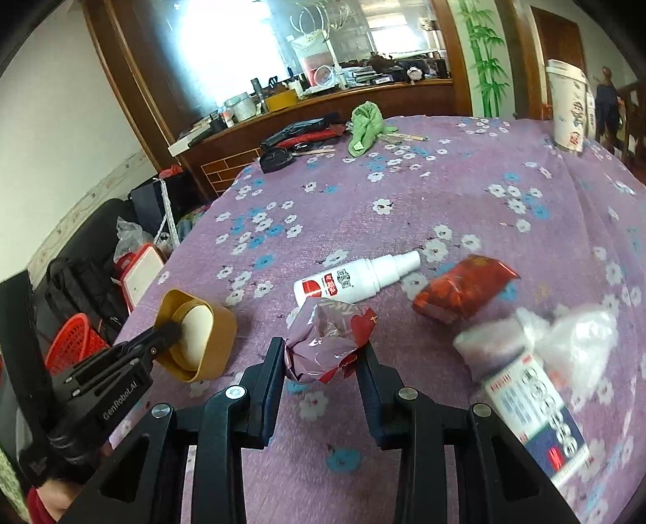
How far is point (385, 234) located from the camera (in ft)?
0.788

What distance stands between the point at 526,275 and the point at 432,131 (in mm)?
382

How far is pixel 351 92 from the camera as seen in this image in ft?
1.980

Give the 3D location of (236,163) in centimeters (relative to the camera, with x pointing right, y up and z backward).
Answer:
(-35.6, 41.3, -94.6)

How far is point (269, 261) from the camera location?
0.866 feet

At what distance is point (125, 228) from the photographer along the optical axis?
86.0 centimetres

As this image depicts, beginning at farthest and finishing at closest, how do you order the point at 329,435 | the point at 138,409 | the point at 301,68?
the point at 301,68, the point at 138,409, the point at 329,435

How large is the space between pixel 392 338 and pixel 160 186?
1.166m

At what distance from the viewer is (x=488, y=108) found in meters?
0.619

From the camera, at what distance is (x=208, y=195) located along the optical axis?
1198 millimetres

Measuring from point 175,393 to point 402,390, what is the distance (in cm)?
20.1

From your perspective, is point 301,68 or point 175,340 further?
point 301,68

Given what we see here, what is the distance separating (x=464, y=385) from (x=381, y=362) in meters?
0.058

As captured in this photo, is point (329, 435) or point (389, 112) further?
point (389, 112)

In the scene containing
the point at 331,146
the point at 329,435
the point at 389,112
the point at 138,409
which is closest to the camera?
the point at 329,435

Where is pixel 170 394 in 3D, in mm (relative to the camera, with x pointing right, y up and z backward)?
(-138, -117, -173)

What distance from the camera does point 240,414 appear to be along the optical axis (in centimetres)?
6.5

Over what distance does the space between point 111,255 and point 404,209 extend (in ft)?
4.110

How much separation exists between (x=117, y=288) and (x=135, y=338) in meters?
0.871

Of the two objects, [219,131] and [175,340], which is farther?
[219,131]

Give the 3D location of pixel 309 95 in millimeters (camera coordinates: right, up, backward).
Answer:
(-41, 555, -702)

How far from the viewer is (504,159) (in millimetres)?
291

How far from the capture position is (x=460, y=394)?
4.65 inches
